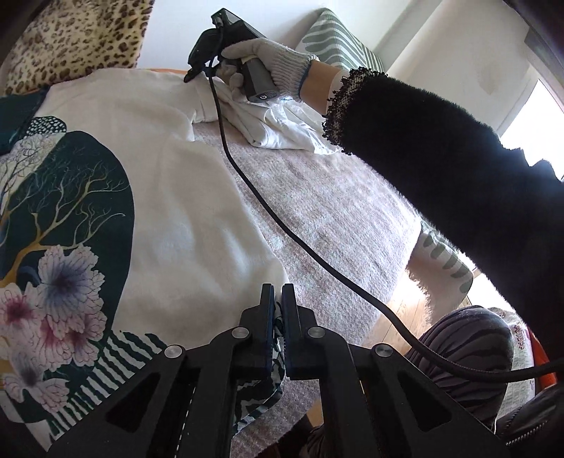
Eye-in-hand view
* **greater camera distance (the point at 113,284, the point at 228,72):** The point at 228,72.
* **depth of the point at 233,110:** 267 millimetres.
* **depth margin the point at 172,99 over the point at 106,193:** 130 millimetres.
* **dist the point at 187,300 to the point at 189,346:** 27 millimetres.
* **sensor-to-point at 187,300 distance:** 112 millimetres.
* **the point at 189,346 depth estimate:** 97 millimetres.
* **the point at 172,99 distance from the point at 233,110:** 101 millimetres.
